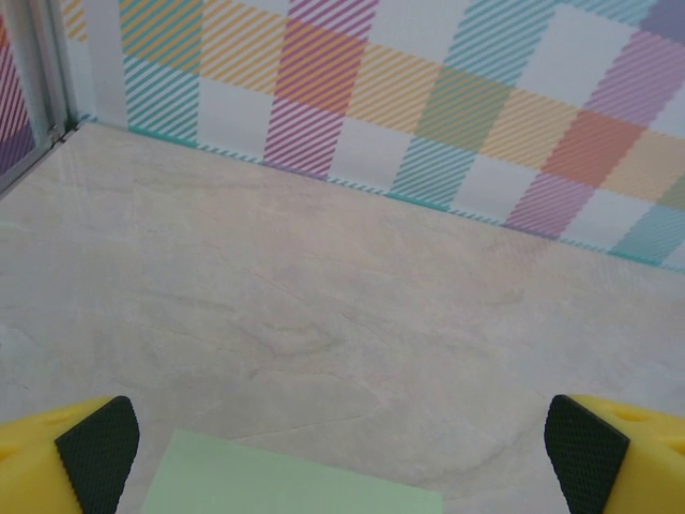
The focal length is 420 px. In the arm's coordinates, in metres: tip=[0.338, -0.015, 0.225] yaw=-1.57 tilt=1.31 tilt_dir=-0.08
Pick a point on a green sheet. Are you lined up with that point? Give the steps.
Green sheet: pixel (208, 475)
Where the gripper would land if lowered vertically: below the image
Offset right in the image ≈ -0.025 m
Offset up in the image ≈ 0.061 m
Image right, in the arm's axes = (cos(yaw), sin(yaw)) = (cos(-1.57), sin(-1.57)) = (0.001, -1.000)
Image up, in the arm's axes = (-sin(yaw), cos(yaw)) = (1.000, 0.001)
Move = offset right × image right + offset up × image up = -0.025 × (0.001, -1.000) + 0.061 × (1.000, 0.001) = (0.061, 0.025) m
Target = tip + move = (0.338, -0.015) + (0.061, 0.025) = (0.399, 0.010) m
Length of the move = √(0.061² + 0.025²) = 0.066 m
Lined up (within 0.02 m)? 0.066 ≥ 0.02, so no
